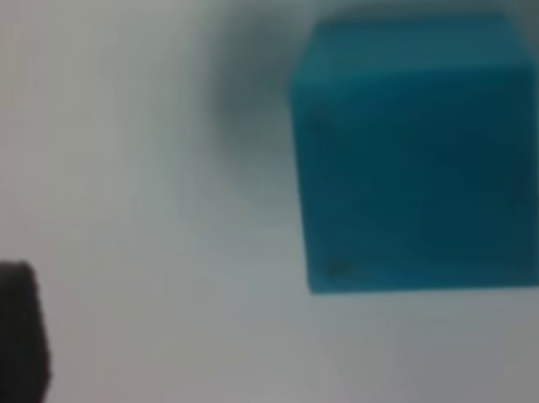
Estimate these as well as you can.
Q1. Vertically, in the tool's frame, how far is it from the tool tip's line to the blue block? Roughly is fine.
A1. 22 millimetres up

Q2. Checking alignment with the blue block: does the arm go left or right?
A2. right

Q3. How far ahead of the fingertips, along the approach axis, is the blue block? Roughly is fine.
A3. 16 millimetres

